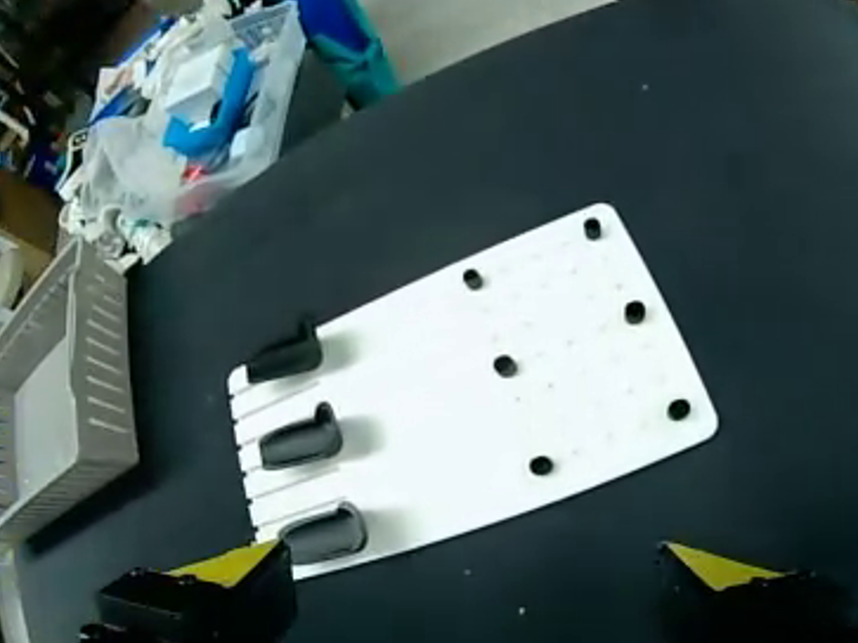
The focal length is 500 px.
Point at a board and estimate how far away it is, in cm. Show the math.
Pixel: (488, 377)
Edge pixels: (407, 287), (506, 518)
Size in pixels = sqrt((506 - 407)^2 + (518 - 287)^2) = 251 px
Physical size: about 15.8 cm
Distance = focal length * physical size / size in pixels = 500 * 15.8 / 251 = 31.5 cm
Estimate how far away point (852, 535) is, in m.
0.215
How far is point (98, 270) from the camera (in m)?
0.397
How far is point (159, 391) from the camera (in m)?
0.382
